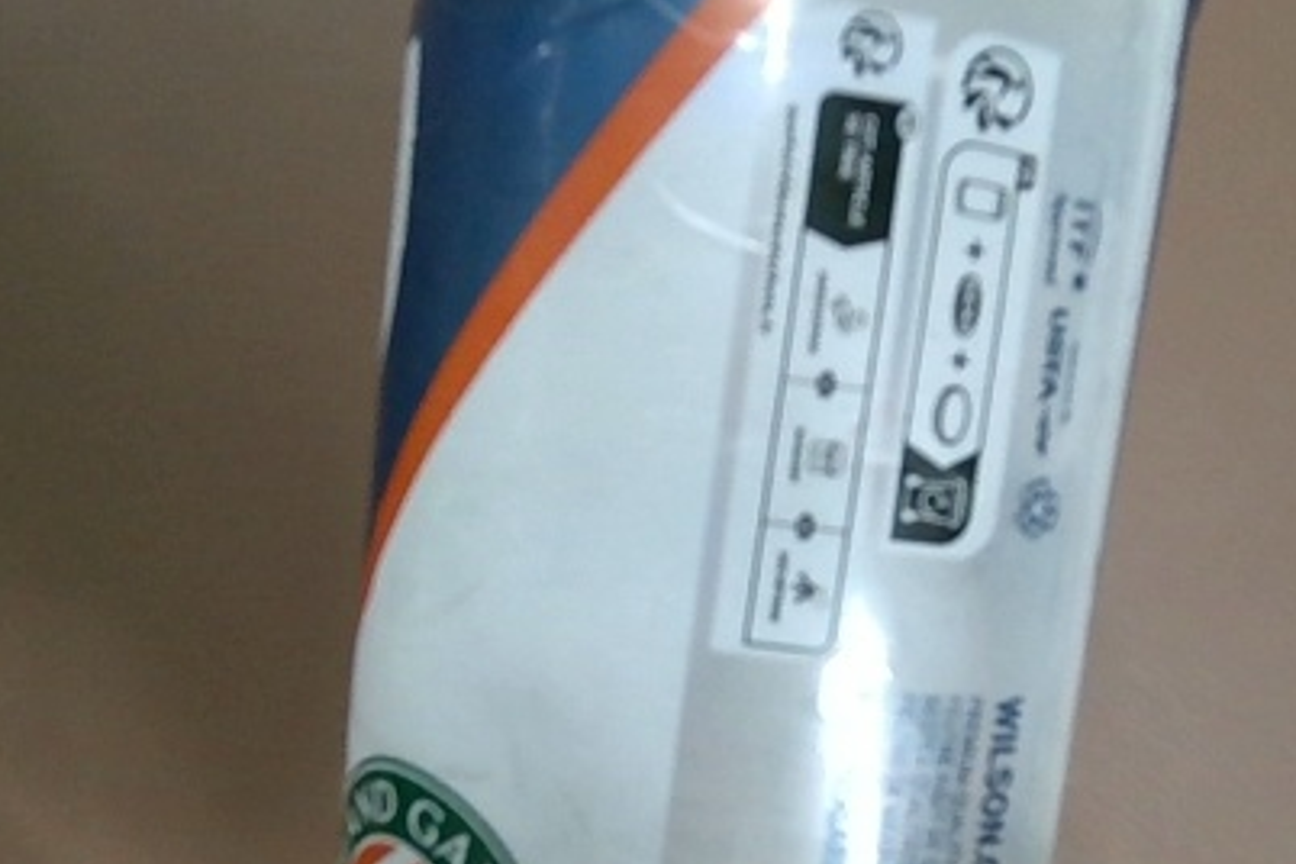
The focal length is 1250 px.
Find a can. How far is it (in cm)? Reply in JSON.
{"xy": [794, 82], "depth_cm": 8.8}
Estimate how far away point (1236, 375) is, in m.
0.296
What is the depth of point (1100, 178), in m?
0.097
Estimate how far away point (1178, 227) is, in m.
0.287
